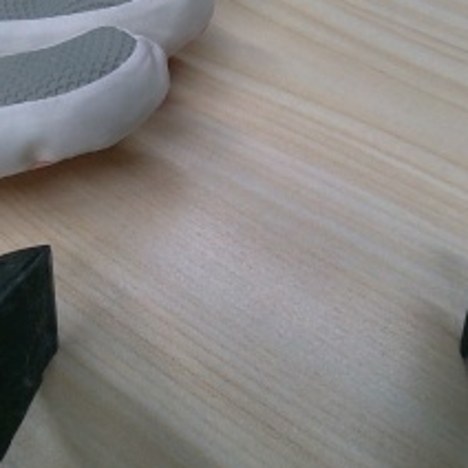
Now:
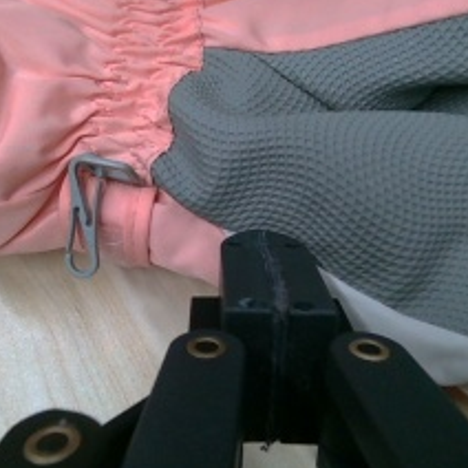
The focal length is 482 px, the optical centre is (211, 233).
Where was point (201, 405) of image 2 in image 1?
on the gripper
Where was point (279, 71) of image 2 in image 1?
out of view
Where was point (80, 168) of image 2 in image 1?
out of view
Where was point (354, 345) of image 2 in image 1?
on the gripper
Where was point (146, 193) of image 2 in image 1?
out of view
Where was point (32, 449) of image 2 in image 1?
on the gripper
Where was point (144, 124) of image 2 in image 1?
out of view
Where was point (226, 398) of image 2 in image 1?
on the gripper
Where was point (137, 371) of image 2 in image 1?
out of view
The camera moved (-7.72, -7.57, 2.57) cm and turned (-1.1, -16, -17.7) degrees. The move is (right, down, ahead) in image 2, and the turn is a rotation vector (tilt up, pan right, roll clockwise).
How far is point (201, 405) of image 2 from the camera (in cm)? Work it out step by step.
Match in image 1: it moves with the camera, so can't triangulate
Estimated depth ≈ 5.5 cm
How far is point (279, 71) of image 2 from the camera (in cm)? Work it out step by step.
Match in image 1: out of view, so can't triangulate
Estimated depth ≈ 9.5 cm
